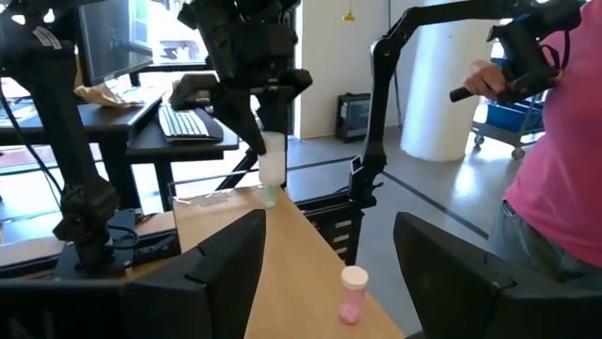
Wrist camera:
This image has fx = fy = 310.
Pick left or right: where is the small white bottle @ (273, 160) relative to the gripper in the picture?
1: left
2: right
1: left
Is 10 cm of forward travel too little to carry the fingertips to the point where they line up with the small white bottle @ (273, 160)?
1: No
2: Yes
2: Yes
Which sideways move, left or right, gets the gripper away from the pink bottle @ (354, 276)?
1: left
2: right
1: left
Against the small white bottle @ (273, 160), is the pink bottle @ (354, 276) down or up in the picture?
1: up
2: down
2: down
